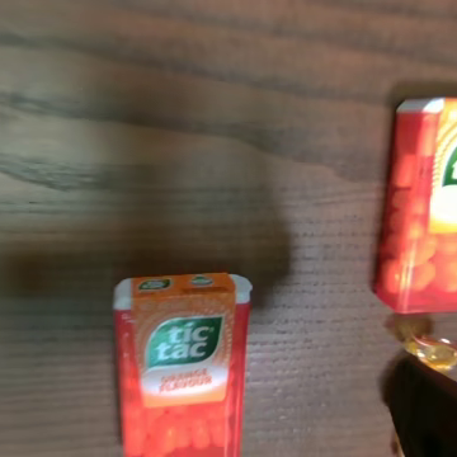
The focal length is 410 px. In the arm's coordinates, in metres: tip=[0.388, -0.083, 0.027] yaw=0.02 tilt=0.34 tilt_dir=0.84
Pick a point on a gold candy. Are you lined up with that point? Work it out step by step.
Gold candy: pixel (433, 345)
Spot straight below the gripper: (171, 341)
Gap right in the image ≈ 0.091 m
Gap up in the image ≈ -0.013 m
Image right, in the arm's axes = (cos(yaw), sin(yaw)) = (cos(0.02), sin(0.02)) = (1.000, 0.020)
Image up, in the arm's axes = (-sin(yaw), cos(yaw)) = (-0.020, 1.000)
Move = gap right * image right + gap up * image up = 0.091 * (1.000, 0.020) + (-0.013) * (-0.020, 1.000) = (0.091, -0.011) m
Goal = tip + move = (0.388, -0.083) + (0.091, -0.011) = (0.479, -0.094) m
Length of the move = sqrt(0.091^2 + (-0.011)^2) = 0.092 m
Lined up (within 0.02 m)? 0.092 >= 0.02, so no
